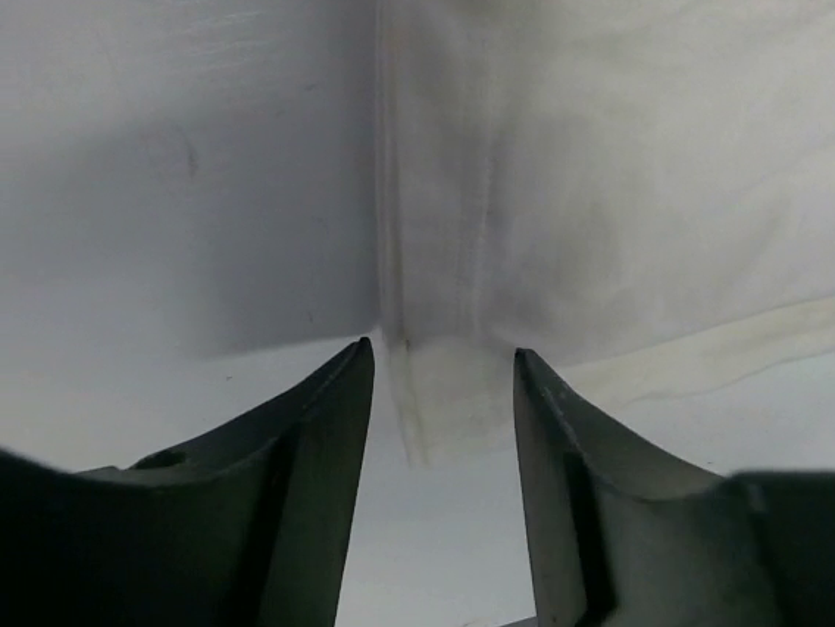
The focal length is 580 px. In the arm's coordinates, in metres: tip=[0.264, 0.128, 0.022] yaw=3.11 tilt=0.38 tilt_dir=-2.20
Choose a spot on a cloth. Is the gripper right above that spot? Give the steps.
Cloth: pixel (659, 162)
Spot straight below the gripper: (432, 321)
Gap right in the picture ≈ 0.062 m
Gap up in the picture ≈ 0.043 m
Picture right, in the arm's axes = (cos(yaw), sin(yaw)) = (cos(3.11), sin(3.11)) = (-1.000, 0.032)
Picture up, in the arm's axes = (-sin(yaw), cos(yaw)) = (-0.032, -1.000)
Move = gap right · picture right + gap up · picture up = 0.062 · (-1.000, 0.032) + 0.043 · (-0.032, -1.000) = (-0.063, -0.041) m
Goal = tip + move = (0.264, 0.128) + (-0.063, -0.041) = (0.201, 0.087) m
Length of the move = √((-0.063)² + (-0.041)²) = 0.075 m
Lined up (within 0.02 m)? 0.075 ≥ 0.02, so no
